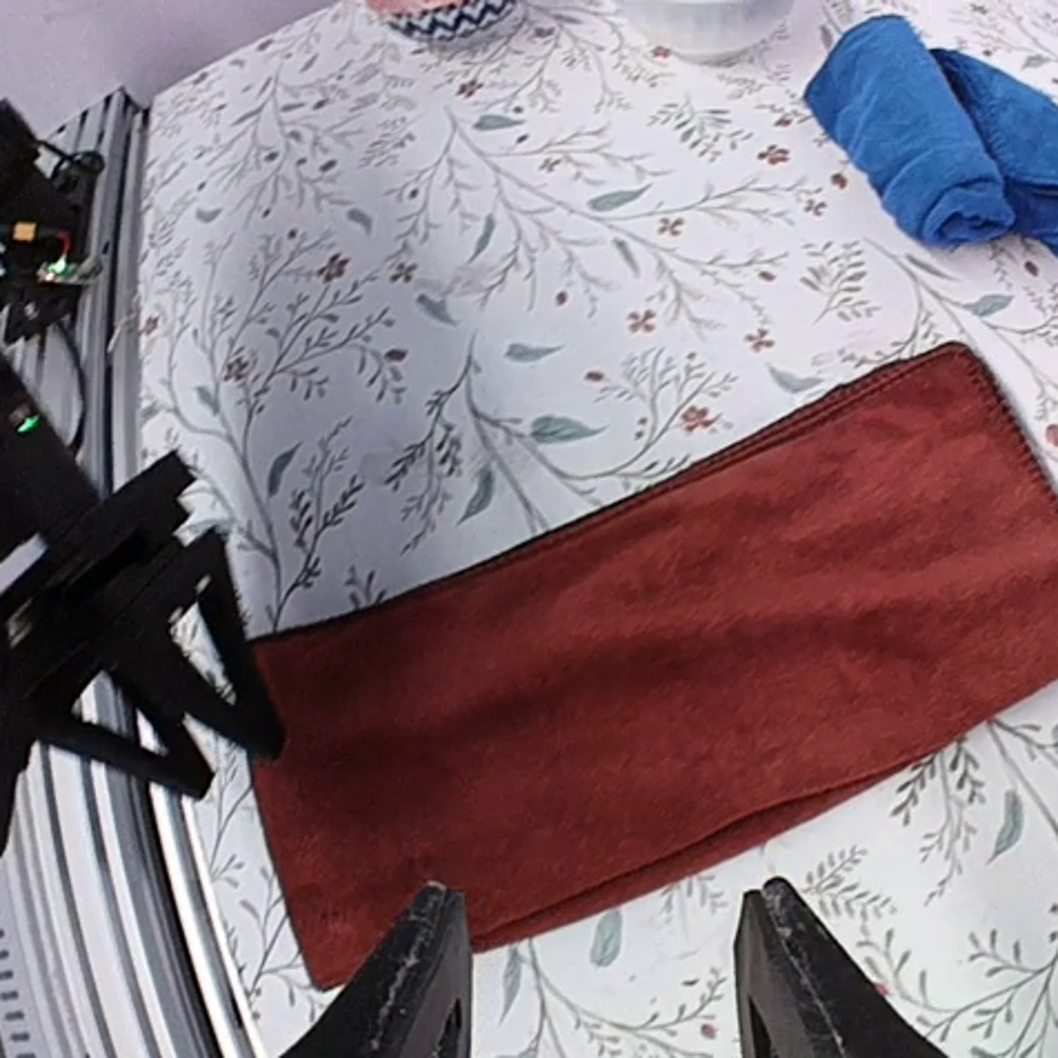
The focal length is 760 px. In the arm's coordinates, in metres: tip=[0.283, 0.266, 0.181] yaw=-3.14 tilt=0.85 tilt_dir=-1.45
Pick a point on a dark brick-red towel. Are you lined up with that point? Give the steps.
Dark brick-red towel: pixel (596, 712)
Where the gripper would land if it went straight down: (666, 862)
Offset right in the image: about -0.023 m
Offset up in the image: about 0.055 m
Image right, in the arm's axes = (cos(yaw), sin(yaw)) = (cos(-3.14), sin(-3.14)) = (-1.000, -0.002)
Image up, in the arm's axes = (-sin(yaw), cos(yaw)) = (0.002, -1.000)
Move = offset right * image right + offset up * image up = -0.023 * (-1.000, -0.002) + 0.055 * (0.002, -1.000) = (0.023, -0.055) m
Goal = tip + move = (0.283, 0.266) + (0.023, -0.055) = (0.306, 0.211) m
Distance to move = sqrt(0.023^2 + (-0.055)^2) = 0.060 m
Lined up (within 0.02 m)? 0.060 >= 0.02, so no
